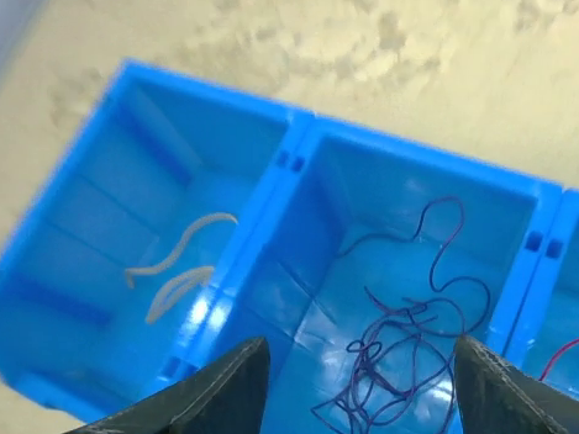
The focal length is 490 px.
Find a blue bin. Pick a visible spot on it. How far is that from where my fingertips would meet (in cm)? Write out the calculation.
Where the fingertips would meet: at (359, 348), depth ≈ 14.9 cm
Blue bin: at (174, 149), depth ≈ 38.9 cm
Forward = object depth − fingertip depth = 38.9 − 14.9 = 24.0 cm
Right of the fingertips ≈ -15.1 cm
Down from the fingertips ≈ -13.1 cm
Distance = √(forward² + right² + down²) = √(24.0² + (-15.1)² + (-13.1)²) = 31.2 cm
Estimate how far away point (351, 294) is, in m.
0.372
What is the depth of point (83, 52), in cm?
50.3
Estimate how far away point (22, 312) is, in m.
0.317
